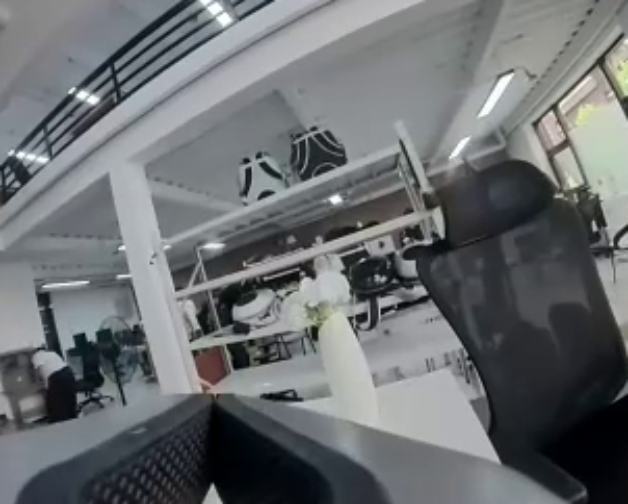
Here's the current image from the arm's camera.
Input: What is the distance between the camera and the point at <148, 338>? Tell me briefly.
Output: The depth of the point at <148, 338> is 2.17m.
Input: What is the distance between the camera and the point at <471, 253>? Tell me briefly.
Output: The depth of the point at <471, 253> is 0.81m.
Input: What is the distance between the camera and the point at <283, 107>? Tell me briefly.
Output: The depth of the point at <283, 107> is 2.85m.
